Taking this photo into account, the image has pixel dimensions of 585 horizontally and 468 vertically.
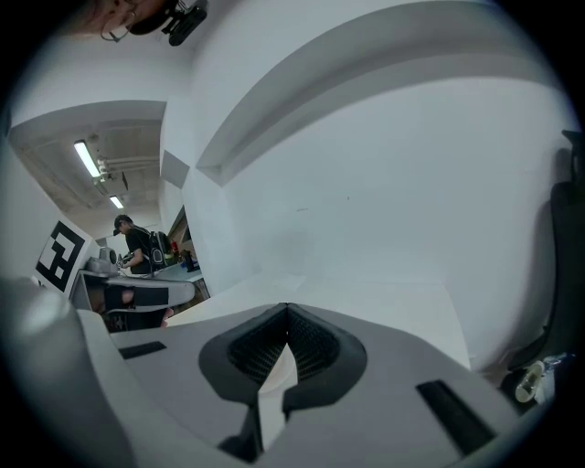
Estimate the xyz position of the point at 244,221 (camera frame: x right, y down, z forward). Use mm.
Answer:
(-276, -72, 775)

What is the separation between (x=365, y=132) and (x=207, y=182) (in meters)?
0.903

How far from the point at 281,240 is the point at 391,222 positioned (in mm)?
440

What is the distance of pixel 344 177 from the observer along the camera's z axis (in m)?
0.396

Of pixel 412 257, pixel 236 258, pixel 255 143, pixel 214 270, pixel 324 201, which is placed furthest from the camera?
pixel 236 258

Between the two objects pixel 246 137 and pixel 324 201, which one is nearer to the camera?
pixel 324 201

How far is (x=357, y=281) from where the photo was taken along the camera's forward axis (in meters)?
0.436

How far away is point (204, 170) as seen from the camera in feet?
2.541

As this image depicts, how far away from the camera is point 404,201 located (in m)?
0.308

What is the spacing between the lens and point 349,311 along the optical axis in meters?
0.320

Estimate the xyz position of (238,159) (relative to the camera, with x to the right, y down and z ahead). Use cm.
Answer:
(-30.2, -41.8, 69.1)

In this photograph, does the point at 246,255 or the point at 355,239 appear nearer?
the point at 355,239

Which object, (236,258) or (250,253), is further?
(236,258)

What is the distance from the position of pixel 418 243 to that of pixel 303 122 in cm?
54.5

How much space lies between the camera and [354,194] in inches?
15.36

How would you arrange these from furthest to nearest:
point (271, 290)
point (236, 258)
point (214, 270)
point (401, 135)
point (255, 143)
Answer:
point (236, 258)
point (214, 270)
point (255, 143)
point (271, 290)
point (401, 135)

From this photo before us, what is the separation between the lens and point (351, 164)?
1.221 feet

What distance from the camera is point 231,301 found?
1.627ft

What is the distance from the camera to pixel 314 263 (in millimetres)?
538

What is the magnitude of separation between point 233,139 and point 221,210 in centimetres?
45.4

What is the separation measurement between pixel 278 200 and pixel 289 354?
0.526 meters

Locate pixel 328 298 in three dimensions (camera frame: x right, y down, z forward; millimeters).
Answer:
(113, 200, 399)

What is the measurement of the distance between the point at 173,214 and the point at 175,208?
1.219ft
